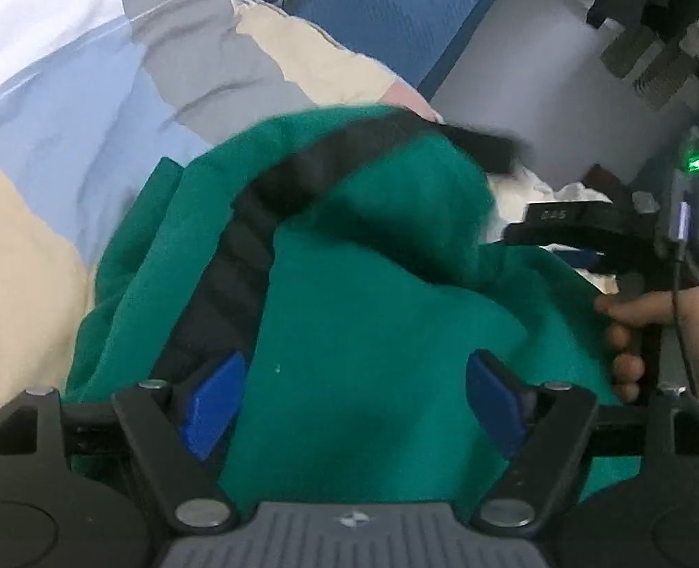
Query: Which of these two is further from the camera: point x=109, y=181, point x=592, y=121?
Result: Of point x=109, y=181 and point x=592, y=121, the more remote from the camera is point x=592, y=121.
Query: Can you see whether point x=695, y=466 or point x=60, y=65 is farther from the camera?
Result: When point x=695, y=466 and point x=60, y=65 are compared by camera distance, the farther is point x=60, y=65.
Query: the camera and point x=510, y=505 more than 80 millimetres apart? Reply YES or NO.
Result: NO
Query: What distance is point x=632, y=246 from the camera at? Report lengths in mm.
Result: In this image, the depth of point x=632, y=246 is roughly 250 millimetres.
Query: Checking: how far is point x=166, y=153 from my camera right now? Report lengths in mm.
Result: In this image, the depth of point x=166, y=153 is roughly 374 millimetres.
Query: Kindly provide the distance between point x=109, y=181 and point x=592, y=121. Report lengths in mm.
Result: distance from point x=109, y=181 to point x=592, y=121 is roughly 2480 millimetres
Query: Not the pixel distance, the real one: how far is point x=695, y=466 from point x=60, y=65? Report lengths in mm.
Result: The distance separating point x=695, y=466 and point x=60, y=65 is roughly 421 millimetres.
